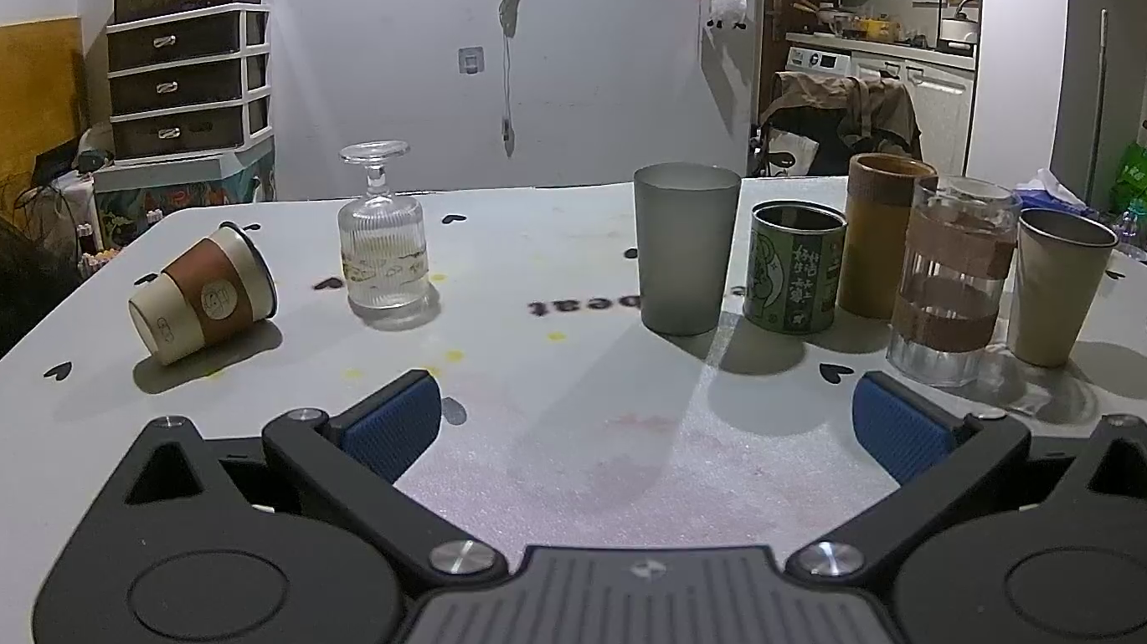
Quick question, how long is the frosted grey tumbler? Answer in millimeters. Answer in JSON.
=> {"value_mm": 129}
Grasp planning: width of the green printed tin can? Answer in millimeters. Answer in JSON.
=> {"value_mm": 68}
Let's figure out how wide the frosted grey tumbler is. Answer in millimeters. Answer in JSON.
=> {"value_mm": 65}
how far away is the brown-sleeved cream paper cup located at (x=218, y=286) from the camera in this shot
Answer in millimeters. Answer in JSON.
=> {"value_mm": 369}
